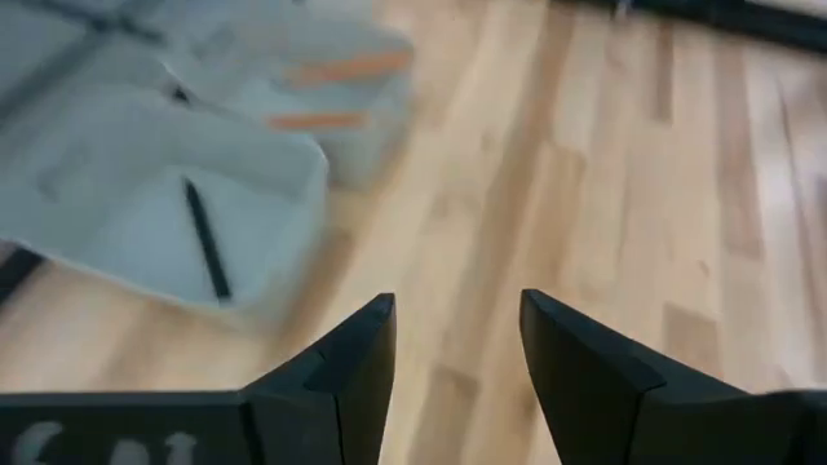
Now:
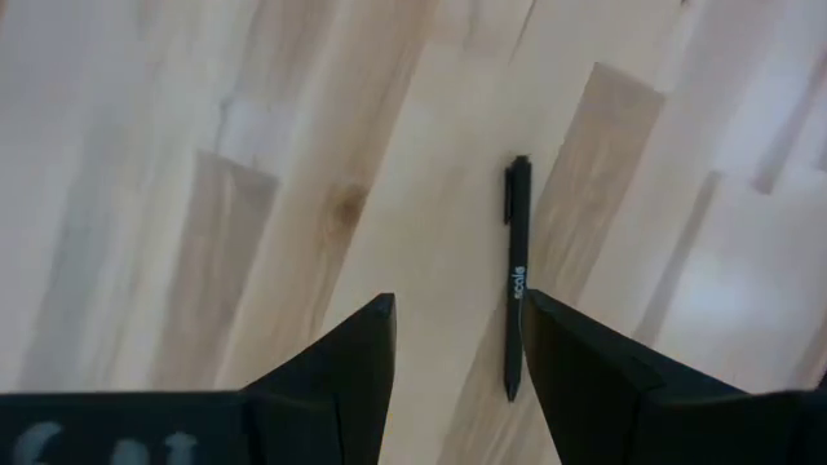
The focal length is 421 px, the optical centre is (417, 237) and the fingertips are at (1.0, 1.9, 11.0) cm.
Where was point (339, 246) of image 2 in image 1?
[524, 426]
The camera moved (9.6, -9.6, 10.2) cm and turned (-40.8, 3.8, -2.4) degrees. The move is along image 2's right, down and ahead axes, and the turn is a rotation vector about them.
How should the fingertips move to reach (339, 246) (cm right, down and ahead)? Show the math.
Same point in image 1: (524, 426)
Lens distortion: small
Corrected for the turn = (524, 426) rotated by (40.8, -3.8, 2.4) degrees = (488, 114)
Disparity in x = 488 - 339 = 149 px
Pixels from centre = 488 - 417 = 71 px
Depth = (focal length · move right - pixels from centre · move ahead) / disparity = (421 · 9.6 - 71 · 10.2) / 149 = (4041.6 - 724.2) / 149 = 3317.4 / 149 = 22.3 cm
Right of the camera = (x - centre x) · depth / focal length = (339 - 417) · 22.3 / 421 = -4.1 cm
Down from the camera = (y - centre y) · depth / focal length = (246 - 237) · 22.3 / 421 = 0.5 cm
From the fingertips = (right, down, depth) - fingertips = (-4.1, 0.5, 22.3) - (1.0, 1.9, 11.0) = (-5.1, -1.4, 11.3) cm
Would closing now pinch that exact spot? no
